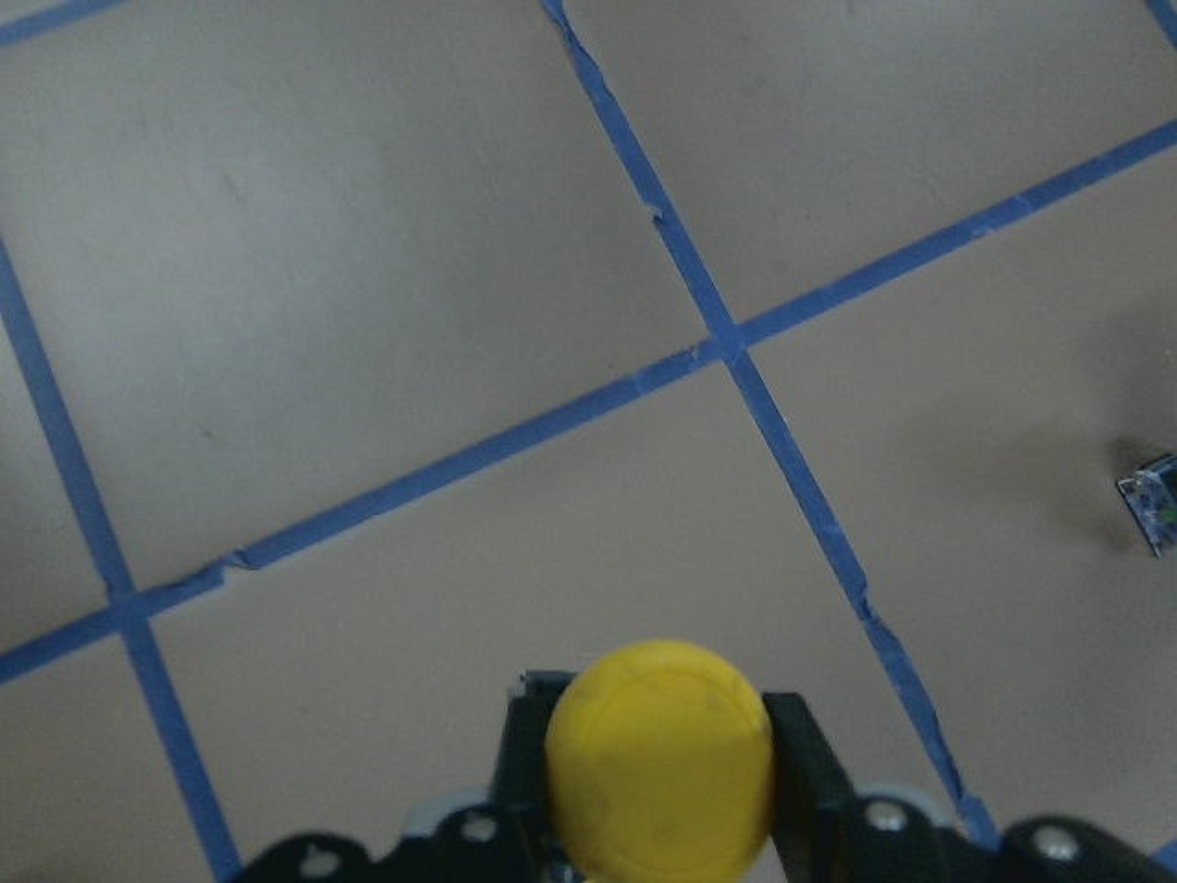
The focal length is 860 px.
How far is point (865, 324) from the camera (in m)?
0.336
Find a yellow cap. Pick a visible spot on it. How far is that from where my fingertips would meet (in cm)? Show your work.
Where the fingertips would meet: pixel (655, 749), depth ~ 16.0 cm
Yellow cap: pixel (659, 734), depth ~ 13.4 cm
Forward = object depth - fingertip depth = 13.4 - 16.0 = -2.6 cm
Right of the fingertips ~ -0.1 cm
Down from the fingertips ~ -1.2 cm
Total distance = sqrt(forward**2 + right**2 + down**2) = sqrt((-2.6)**2 + (-0.1)**2 + (-1.2)**2) = 2.9 cm
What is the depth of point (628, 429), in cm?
32.5
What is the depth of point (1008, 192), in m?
0.349
